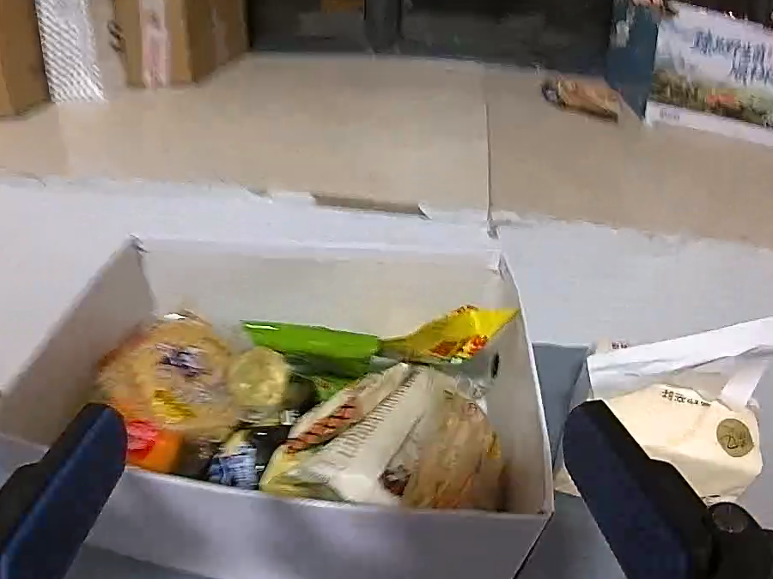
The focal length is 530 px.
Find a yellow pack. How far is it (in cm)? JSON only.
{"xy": [460, 333], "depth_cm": 29.7}
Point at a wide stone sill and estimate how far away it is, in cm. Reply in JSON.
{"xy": [349, 126], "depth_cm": 55.7}
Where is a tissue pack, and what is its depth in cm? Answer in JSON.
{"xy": [684, 418], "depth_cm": 26.6}
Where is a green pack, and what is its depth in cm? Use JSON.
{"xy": [314, 341], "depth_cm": 30.4}
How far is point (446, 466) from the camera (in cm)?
23.7
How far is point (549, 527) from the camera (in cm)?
29.6
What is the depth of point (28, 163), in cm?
52.5
